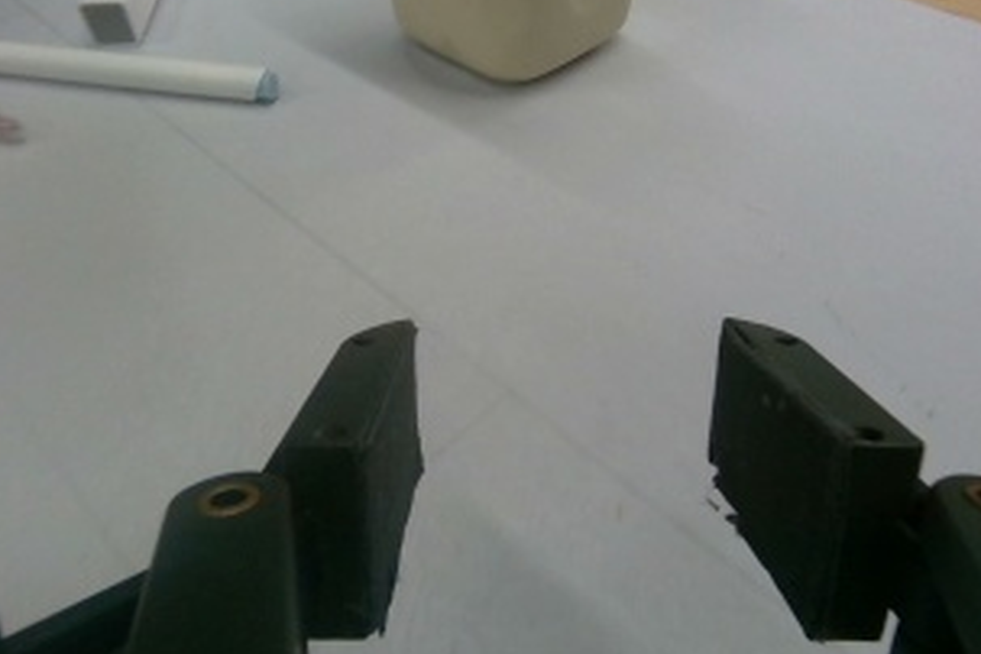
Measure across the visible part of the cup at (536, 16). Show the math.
Physical span ≈ 9.3 cm
Edges: (396, 16), (626, 16)
Span in pixels = 626 - 396 = 230 px
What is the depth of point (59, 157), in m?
0.25
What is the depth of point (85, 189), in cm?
23.5
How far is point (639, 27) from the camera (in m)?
0.31
